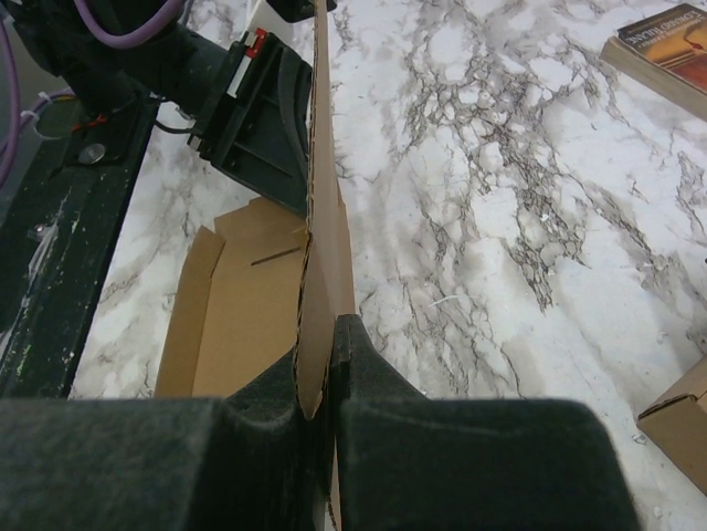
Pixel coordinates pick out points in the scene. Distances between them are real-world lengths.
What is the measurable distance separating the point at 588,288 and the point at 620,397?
0.085 m

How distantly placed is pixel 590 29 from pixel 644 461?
47.4cm

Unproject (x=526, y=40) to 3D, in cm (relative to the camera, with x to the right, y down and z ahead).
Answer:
(20.1, -26.7, 50.7)

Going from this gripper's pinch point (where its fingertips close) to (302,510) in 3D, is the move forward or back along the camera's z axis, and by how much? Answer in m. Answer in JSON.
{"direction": "back", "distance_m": 0.080}

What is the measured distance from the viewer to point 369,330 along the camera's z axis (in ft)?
1.122

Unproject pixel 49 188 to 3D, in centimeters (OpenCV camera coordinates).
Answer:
(-32.9, -8.5, 46.1)

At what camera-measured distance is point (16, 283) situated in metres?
0.400

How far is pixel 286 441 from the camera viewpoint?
1.81 inches

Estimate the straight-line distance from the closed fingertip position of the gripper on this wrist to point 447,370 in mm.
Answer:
194

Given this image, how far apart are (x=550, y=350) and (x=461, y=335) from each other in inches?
2.56

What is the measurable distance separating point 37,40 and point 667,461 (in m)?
0.612

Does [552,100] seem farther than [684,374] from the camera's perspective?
Yes

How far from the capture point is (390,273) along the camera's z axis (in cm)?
36.6

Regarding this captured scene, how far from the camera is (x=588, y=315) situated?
12.94 inches

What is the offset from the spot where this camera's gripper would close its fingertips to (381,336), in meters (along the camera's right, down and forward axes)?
(0.027, 0.035, 0.189)

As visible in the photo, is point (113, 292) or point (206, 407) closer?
point (206, 407)

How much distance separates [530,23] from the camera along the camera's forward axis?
523 mm

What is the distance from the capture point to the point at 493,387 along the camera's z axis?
1.014 feet

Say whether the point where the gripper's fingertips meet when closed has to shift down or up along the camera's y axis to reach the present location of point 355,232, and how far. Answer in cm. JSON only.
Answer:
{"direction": "up", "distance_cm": 4.9}

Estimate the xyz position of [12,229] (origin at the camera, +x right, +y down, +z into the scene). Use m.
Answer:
(-0.347, -0.038, 0.435)

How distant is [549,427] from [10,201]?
0.577 m

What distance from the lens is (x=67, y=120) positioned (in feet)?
1.705

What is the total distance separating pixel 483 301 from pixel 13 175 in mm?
518

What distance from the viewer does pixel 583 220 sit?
372mm

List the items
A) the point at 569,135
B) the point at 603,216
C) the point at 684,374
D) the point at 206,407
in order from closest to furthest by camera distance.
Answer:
the point at 206,407 < the point at 684,374 < the point at 603,216 < the point at 569,135

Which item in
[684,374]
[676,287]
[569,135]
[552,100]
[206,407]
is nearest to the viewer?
[206,407]
